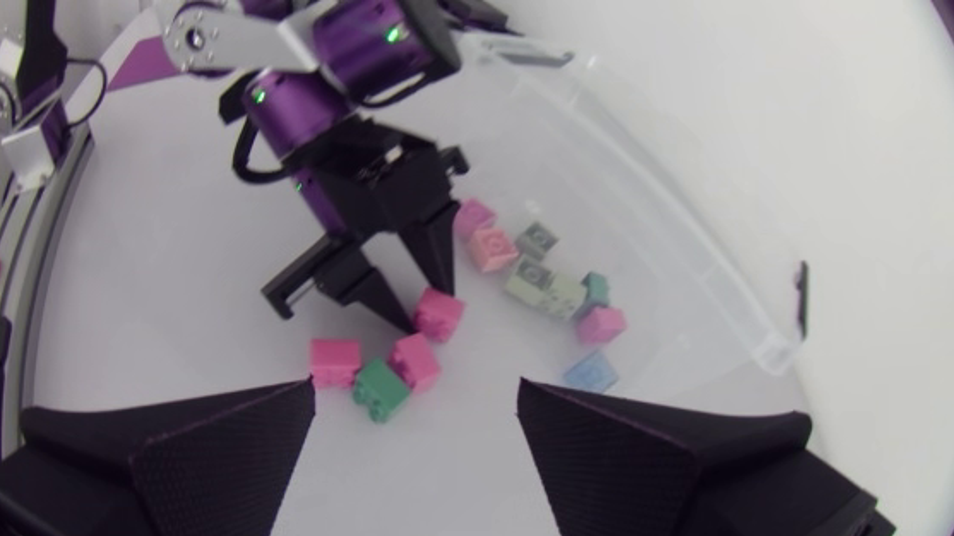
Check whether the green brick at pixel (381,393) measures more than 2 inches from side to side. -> no
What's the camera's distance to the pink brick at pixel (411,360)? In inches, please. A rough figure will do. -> approximately 10 inches
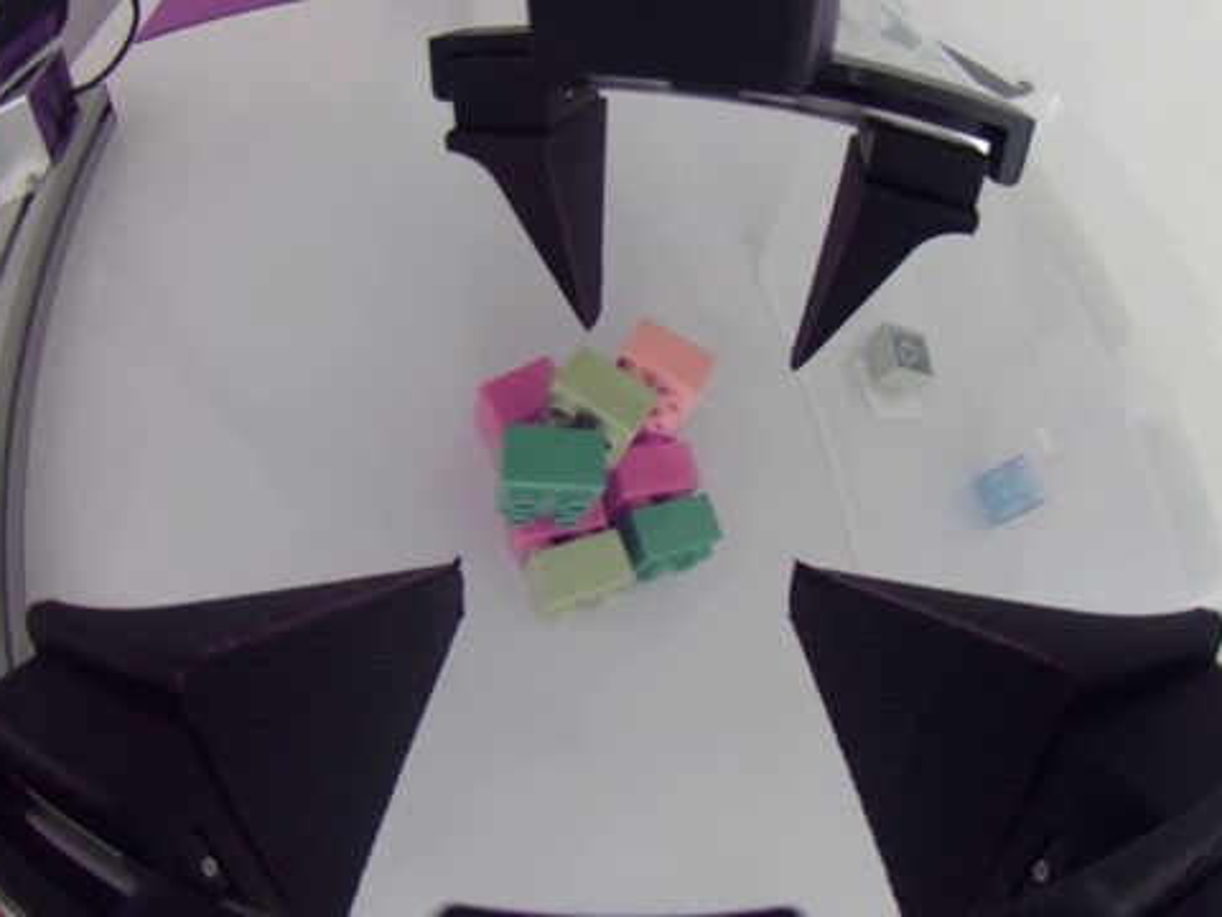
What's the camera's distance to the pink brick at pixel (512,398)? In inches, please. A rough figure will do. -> approximately 8 inches
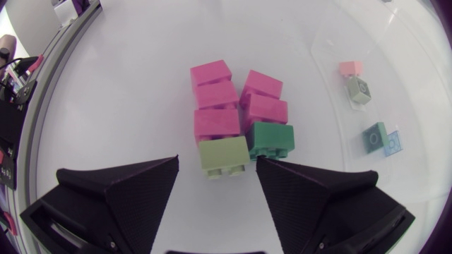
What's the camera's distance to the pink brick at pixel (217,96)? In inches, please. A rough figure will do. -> approximately 5 inches
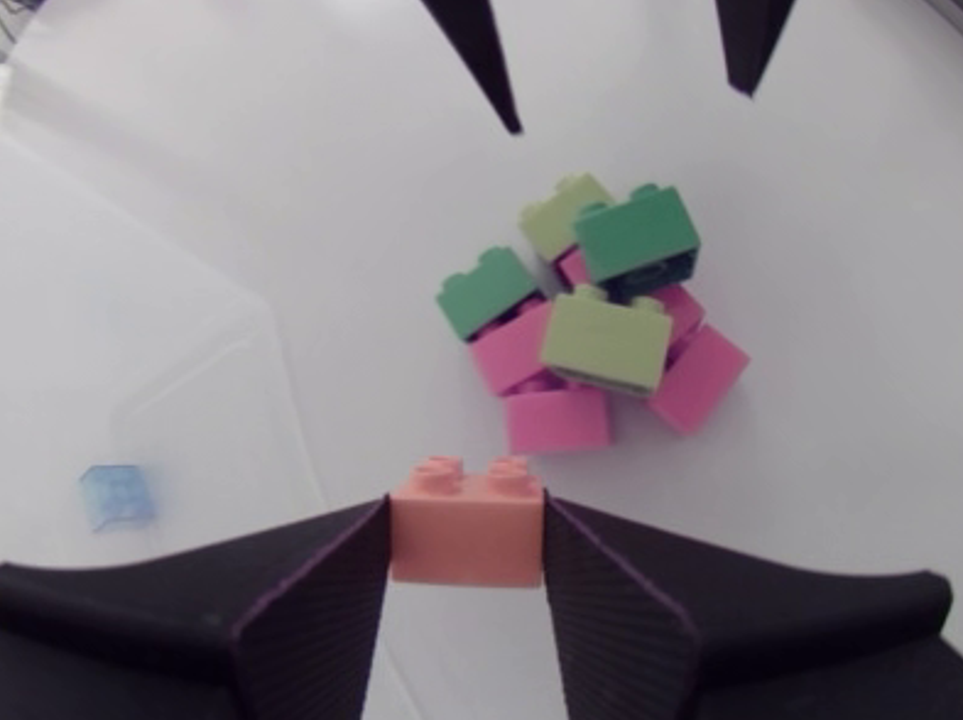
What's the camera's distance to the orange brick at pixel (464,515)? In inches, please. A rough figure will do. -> approximately 4 inches
